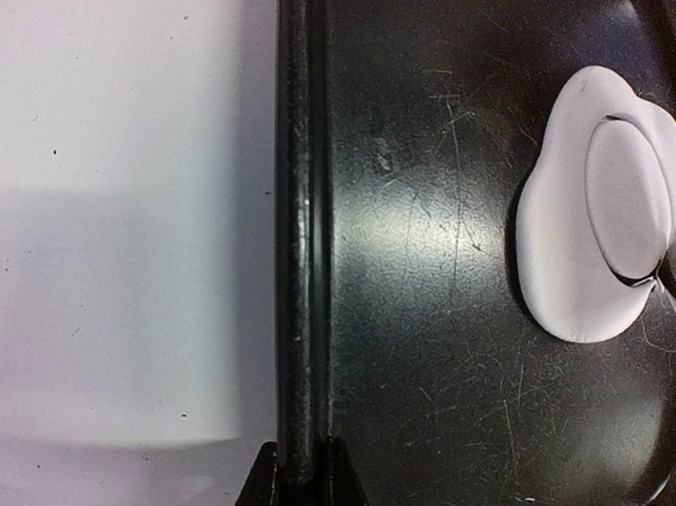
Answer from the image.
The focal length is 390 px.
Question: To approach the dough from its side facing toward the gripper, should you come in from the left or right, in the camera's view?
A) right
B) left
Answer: B

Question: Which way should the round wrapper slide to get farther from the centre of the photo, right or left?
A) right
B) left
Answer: A

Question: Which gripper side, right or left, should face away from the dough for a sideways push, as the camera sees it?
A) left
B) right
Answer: A

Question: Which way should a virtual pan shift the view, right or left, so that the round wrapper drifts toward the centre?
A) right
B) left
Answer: A

